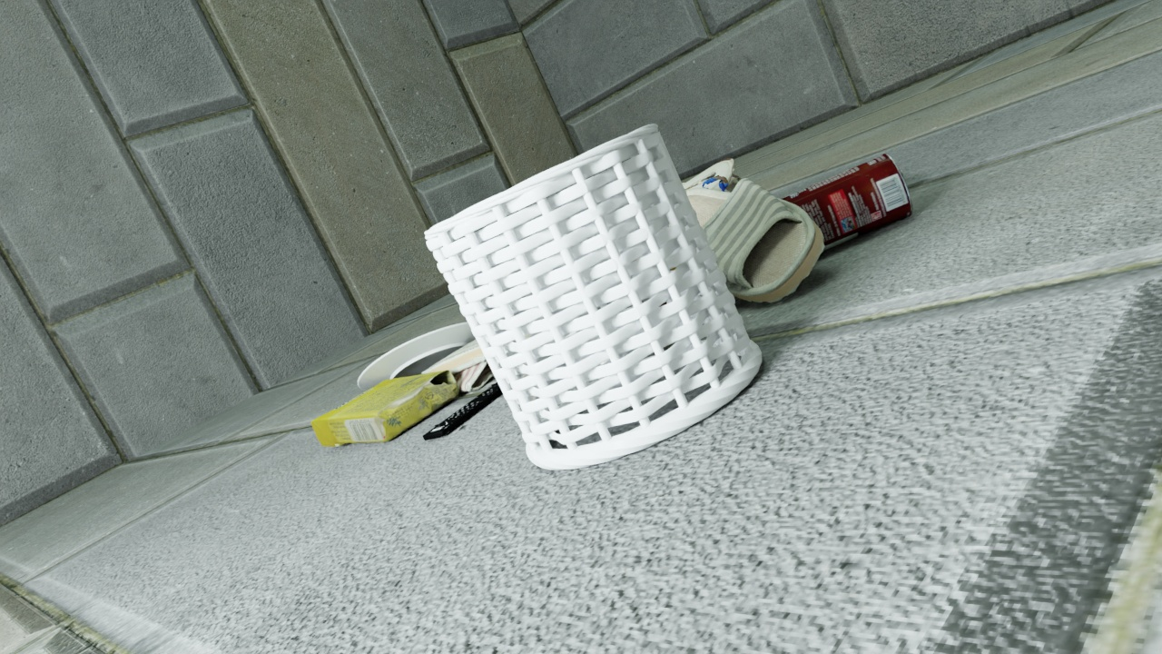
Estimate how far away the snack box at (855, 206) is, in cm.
85.5
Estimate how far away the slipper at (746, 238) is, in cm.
85.1
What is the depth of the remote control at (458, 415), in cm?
89.8
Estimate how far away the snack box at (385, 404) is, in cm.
102.8
